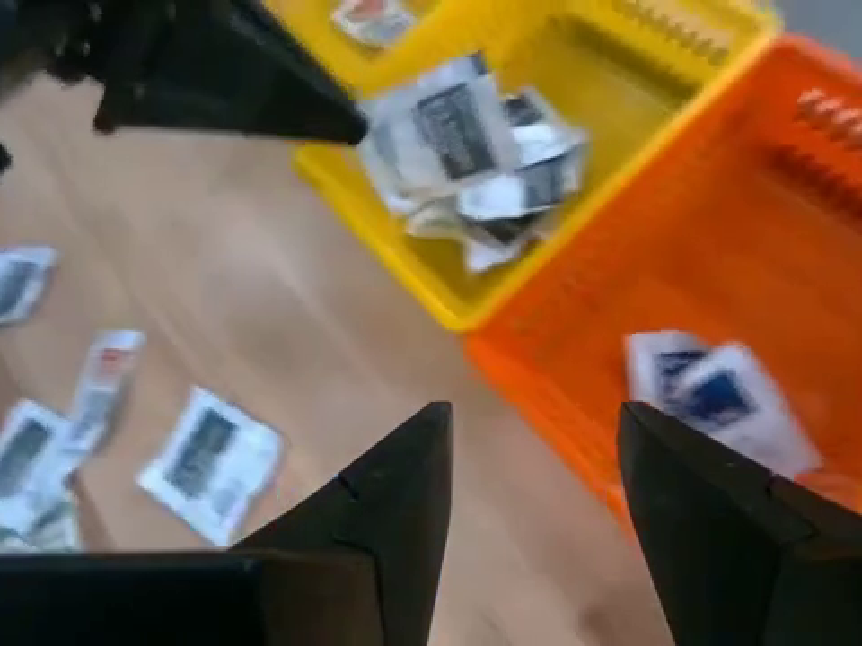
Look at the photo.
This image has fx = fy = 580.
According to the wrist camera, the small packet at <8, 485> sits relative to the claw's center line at 11.7 centimetres down.
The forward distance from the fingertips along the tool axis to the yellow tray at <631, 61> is 18.6 centimetres.
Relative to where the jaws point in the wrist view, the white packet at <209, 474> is 9.7 centimetres down.
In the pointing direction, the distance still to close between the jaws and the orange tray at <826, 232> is 12.4 centimetres.
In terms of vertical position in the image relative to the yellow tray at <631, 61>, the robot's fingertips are further down.
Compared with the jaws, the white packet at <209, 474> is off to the left.
